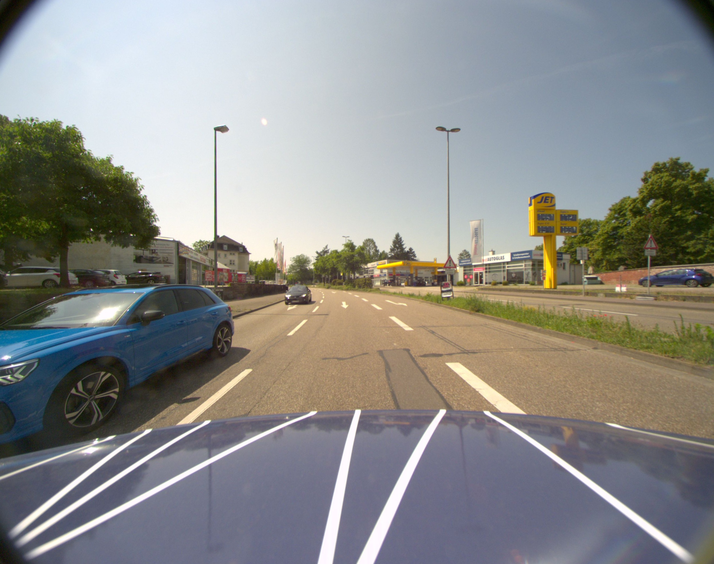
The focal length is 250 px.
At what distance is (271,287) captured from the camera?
31.1 m

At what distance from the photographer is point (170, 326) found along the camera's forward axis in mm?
4026

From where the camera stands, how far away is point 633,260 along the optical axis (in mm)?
34824

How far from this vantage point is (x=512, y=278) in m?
35.3

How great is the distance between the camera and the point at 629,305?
40.5ft

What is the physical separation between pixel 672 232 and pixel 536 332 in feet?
167

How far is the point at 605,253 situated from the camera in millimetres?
51930

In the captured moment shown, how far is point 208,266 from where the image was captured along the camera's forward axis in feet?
153

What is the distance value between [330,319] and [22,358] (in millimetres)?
9150

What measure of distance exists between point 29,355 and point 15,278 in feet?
72.4

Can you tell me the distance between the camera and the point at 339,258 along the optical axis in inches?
1615

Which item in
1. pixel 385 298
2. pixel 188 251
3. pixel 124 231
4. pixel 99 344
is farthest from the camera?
pixel 188 251

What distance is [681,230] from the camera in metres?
35.8

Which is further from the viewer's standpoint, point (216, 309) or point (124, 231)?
point (124, 231)

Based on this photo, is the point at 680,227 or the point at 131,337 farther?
the point at 680,227

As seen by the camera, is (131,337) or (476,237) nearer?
(131,337)

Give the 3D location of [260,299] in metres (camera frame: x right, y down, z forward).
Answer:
(-8.96, 1.36, 22.97)

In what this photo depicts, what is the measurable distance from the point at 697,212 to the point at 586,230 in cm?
2877

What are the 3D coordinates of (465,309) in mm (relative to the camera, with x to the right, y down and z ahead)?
(4991, 1167, 11658)

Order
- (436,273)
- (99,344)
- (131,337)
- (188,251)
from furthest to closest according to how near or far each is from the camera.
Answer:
(436,273) → (188,251) → (131,337) → (99,344)

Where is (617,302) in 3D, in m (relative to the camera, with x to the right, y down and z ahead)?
(14.04, 0.96, 13.57)

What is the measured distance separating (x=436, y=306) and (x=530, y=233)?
12.8m

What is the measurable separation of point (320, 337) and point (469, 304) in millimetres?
7454
